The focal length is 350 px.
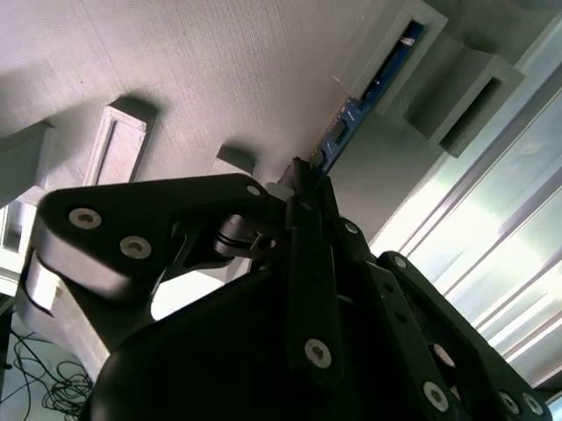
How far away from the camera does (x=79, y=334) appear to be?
0.224ft

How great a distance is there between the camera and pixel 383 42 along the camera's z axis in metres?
0.114

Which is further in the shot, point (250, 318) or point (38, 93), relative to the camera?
point (38, 93)

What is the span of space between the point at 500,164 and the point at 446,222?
0.038 metres

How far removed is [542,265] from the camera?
198mm

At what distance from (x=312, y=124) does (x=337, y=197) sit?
3.9 centimetres

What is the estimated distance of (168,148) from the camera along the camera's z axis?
0.156m

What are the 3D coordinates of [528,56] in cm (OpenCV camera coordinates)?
(10.1, -6.2, 14.0)

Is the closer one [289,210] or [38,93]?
[289,210]

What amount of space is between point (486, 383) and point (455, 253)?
121mm

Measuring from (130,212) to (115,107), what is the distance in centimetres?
7.3

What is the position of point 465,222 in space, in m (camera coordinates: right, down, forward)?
(0.098, 0.008, 0.183)

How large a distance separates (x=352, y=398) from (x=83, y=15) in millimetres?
152

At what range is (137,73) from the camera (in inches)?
5.47

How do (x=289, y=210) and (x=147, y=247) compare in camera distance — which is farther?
(x=289, y=210)

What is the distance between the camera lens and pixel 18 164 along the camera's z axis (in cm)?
14.1

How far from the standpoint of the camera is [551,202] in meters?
0.177

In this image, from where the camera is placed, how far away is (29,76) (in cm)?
14.0

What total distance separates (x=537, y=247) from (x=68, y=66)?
248mm

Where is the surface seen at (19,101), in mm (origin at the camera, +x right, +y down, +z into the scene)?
(-110, -45, 146)

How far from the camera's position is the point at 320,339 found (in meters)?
0.070

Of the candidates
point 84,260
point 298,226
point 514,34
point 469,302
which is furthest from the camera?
point 469,302

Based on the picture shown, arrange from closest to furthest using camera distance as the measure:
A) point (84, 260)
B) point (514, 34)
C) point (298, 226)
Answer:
1. point (84, 260)
2. point (298, 226)
3. point (514, 34)
